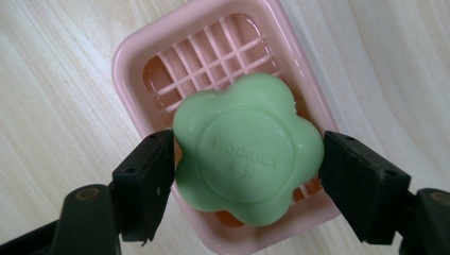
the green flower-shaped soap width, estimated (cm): 5
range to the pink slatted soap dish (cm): 11
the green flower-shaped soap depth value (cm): 9
